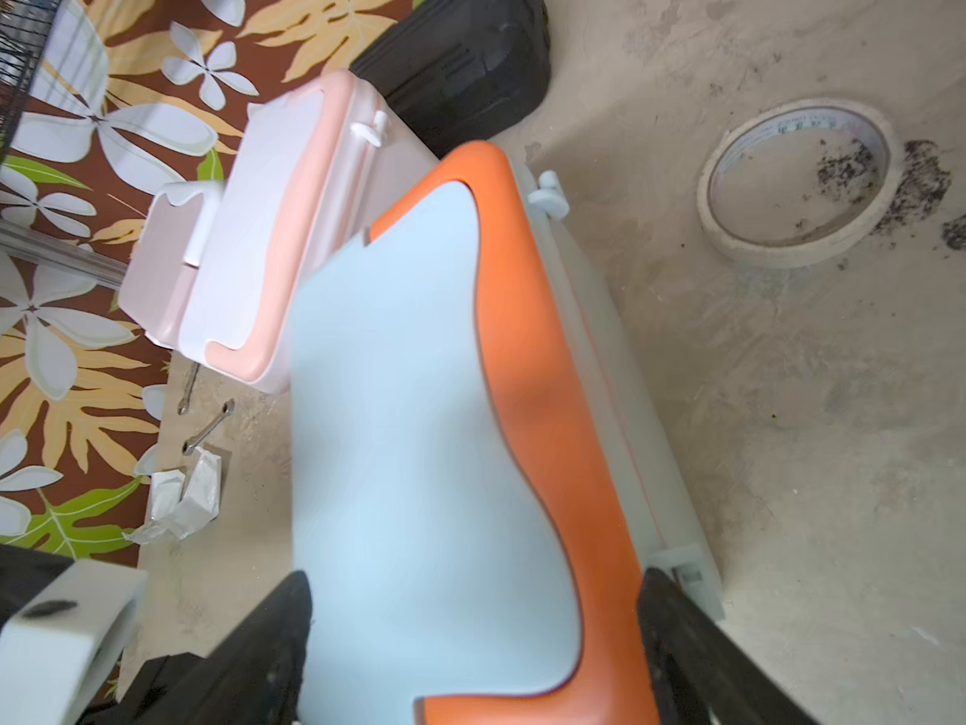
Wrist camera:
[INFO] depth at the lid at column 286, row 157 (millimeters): 289
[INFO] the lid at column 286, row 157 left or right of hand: left
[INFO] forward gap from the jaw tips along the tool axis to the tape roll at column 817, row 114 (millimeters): 206
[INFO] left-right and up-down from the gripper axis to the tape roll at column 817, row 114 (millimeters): right 198 and up 102
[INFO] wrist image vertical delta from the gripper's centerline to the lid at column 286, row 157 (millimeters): up 80
